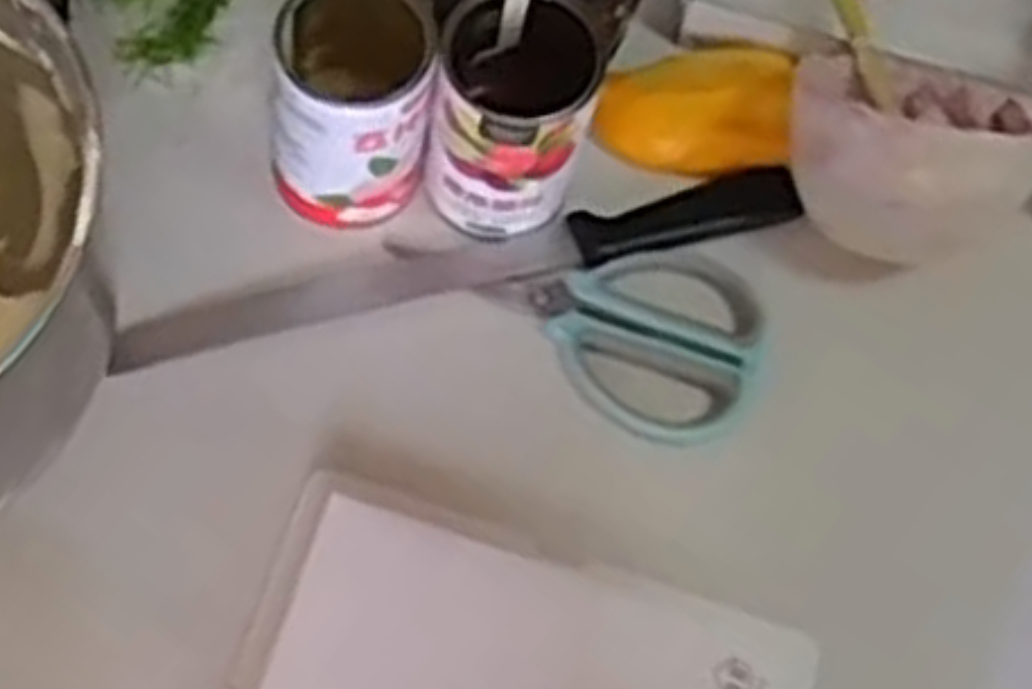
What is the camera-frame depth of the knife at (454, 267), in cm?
75.3
